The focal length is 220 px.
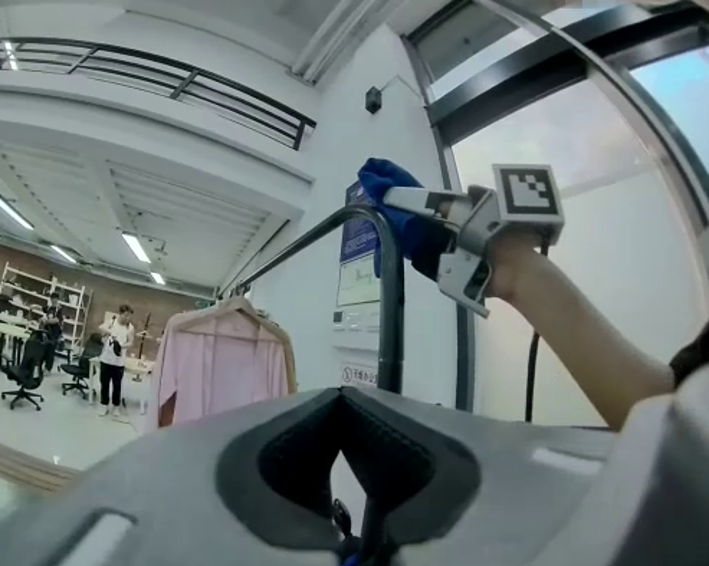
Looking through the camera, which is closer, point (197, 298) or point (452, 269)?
point (452, 269)

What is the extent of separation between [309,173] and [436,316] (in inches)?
61.92

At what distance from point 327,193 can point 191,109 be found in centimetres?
124.4

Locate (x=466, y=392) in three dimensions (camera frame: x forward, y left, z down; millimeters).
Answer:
(714, -422, 408)

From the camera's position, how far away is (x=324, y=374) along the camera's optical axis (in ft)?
3.284

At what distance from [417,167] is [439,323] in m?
0.657

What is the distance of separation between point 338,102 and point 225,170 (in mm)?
1365

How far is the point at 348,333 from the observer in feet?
2.896

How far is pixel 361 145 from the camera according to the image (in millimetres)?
1198

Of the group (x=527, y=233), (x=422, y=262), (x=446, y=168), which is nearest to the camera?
(x=527, y=233)

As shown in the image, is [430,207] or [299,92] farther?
[299,92]

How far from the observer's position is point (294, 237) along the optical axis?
177.0 centimetres

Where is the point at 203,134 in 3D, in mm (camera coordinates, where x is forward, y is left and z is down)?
(1201, 1089, -1105)

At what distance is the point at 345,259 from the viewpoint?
1.022 metres

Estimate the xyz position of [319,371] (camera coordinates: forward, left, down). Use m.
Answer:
(1.032, 0.170, 0.445)

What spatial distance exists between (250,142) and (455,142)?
144.0cm

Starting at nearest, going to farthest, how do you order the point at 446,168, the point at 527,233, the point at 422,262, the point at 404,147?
1. the point at 527,233
2. the point at 422,262
3. the point at 404,147
4. the point at 446,168

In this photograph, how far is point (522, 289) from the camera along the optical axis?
0.186 m

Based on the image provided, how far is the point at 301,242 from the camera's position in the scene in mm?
425

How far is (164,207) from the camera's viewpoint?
1.979 m

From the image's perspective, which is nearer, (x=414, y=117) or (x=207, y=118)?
(x=414, y=117)

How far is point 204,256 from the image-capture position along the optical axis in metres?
3.294

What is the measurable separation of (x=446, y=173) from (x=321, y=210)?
0.824 metres
